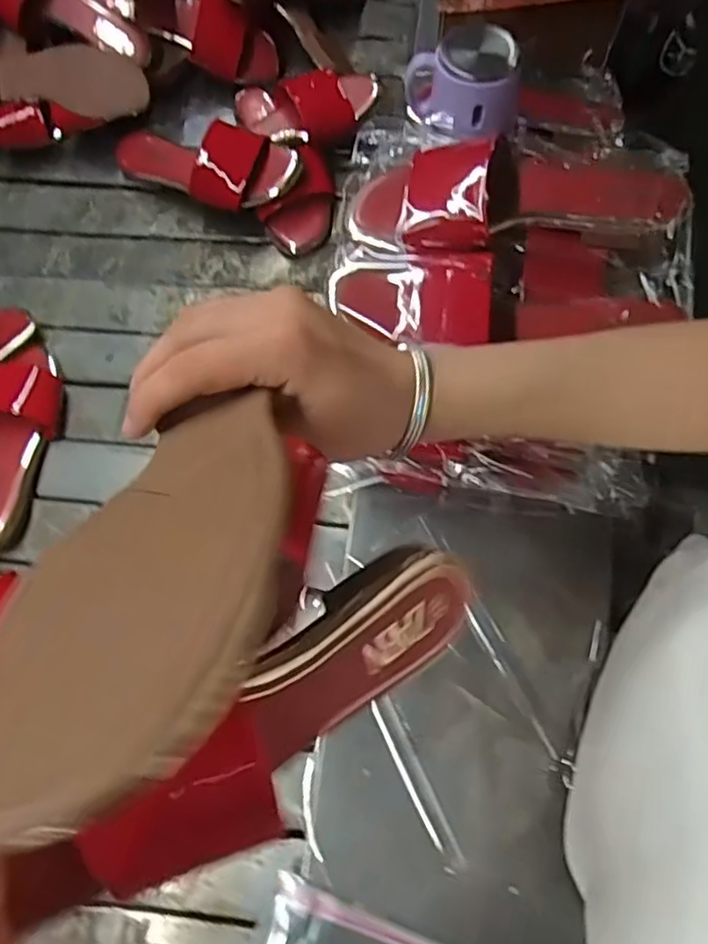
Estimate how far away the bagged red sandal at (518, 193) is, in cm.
45.4
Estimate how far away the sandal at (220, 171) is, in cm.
76.9
